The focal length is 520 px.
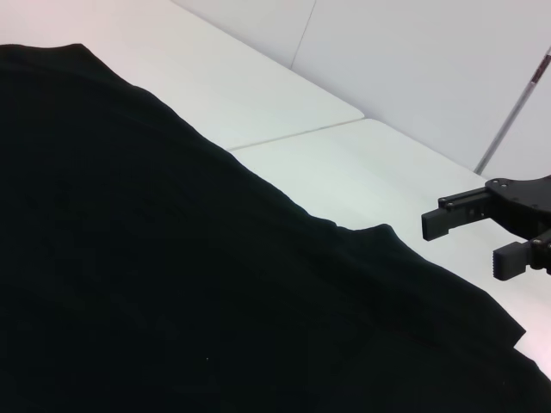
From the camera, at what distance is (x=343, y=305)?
0.406 m

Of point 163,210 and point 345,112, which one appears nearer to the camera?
point 163,210

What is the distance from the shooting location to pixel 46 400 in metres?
0.261

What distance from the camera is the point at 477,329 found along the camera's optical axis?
1.426ft

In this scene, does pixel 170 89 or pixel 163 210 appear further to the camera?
pixel 170 89

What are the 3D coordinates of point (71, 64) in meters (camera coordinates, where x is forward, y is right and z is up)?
(0.615, -0.229, 0.168)

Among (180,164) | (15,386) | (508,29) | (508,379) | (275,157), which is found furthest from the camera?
(508,29)

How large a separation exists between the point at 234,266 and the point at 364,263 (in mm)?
127

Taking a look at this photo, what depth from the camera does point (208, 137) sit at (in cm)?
59.7

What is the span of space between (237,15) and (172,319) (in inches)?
30.95

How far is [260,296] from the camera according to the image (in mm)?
383

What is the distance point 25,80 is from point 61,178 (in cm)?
18.0

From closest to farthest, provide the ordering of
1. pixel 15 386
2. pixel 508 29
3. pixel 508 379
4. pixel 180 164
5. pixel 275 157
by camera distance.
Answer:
pixel 15 386
pixel 508 379
pixel 180 164
pixel 275 157
pixel 508 29

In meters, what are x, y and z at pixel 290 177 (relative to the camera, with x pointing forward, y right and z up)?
(0.583, 0.023, 0.036)

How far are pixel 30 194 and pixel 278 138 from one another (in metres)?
0.344

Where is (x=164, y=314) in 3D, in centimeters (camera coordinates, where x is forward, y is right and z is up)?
(33.6, -6.7, -6.7)

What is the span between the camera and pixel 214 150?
0.565 meters

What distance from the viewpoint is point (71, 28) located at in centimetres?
72.4

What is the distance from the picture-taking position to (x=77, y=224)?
38.0 cm

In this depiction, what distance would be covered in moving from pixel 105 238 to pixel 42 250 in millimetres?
45

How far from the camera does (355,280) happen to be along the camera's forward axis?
0.436 meters

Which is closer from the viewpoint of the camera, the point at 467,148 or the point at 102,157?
the point at 102,157

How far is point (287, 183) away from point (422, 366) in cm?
25.2
